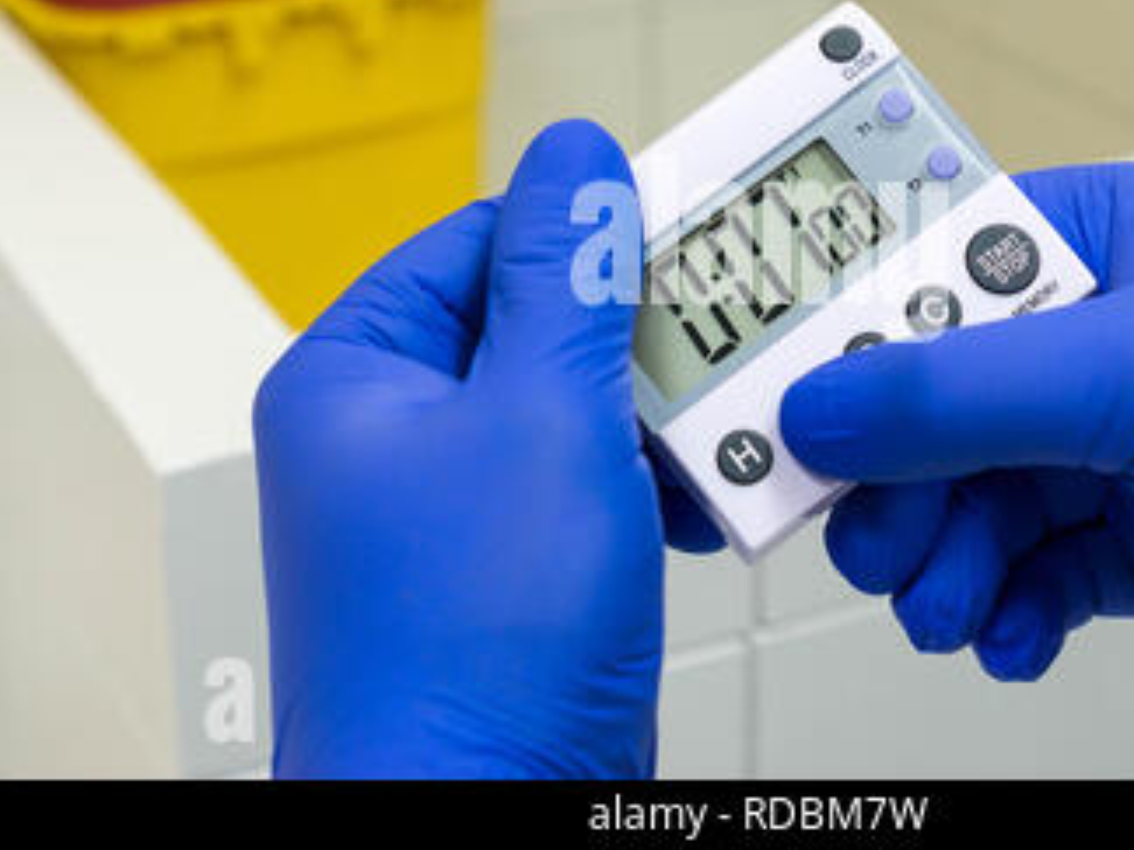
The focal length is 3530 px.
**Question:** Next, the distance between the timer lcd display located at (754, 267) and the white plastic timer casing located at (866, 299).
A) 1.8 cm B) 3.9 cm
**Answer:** A

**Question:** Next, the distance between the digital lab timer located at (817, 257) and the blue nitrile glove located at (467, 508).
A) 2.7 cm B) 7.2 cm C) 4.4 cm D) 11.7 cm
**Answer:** B

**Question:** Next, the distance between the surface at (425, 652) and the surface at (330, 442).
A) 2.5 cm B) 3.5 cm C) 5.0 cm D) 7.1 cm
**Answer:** B

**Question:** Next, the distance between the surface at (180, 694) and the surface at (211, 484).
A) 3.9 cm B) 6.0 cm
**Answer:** A

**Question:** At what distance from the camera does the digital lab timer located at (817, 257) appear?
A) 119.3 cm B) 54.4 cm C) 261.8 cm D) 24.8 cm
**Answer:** B

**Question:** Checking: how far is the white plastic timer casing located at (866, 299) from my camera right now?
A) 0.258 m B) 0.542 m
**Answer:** B

